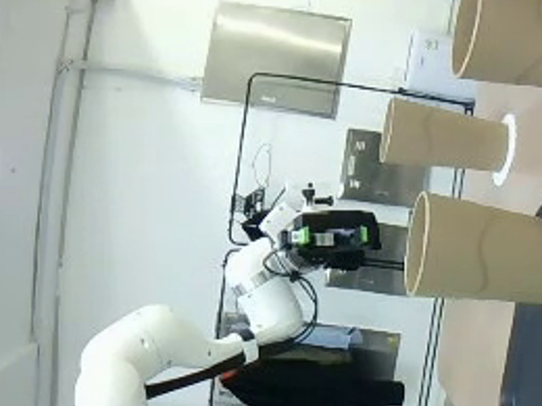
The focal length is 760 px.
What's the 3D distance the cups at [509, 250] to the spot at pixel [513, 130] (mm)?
404 mm

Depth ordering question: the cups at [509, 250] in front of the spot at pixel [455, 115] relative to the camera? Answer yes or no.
yes

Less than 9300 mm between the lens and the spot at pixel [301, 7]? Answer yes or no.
yes

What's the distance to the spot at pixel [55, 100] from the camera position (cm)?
427.1 cm

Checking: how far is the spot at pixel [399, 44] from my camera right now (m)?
4.365 m

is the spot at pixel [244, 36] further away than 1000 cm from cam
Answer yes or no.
no

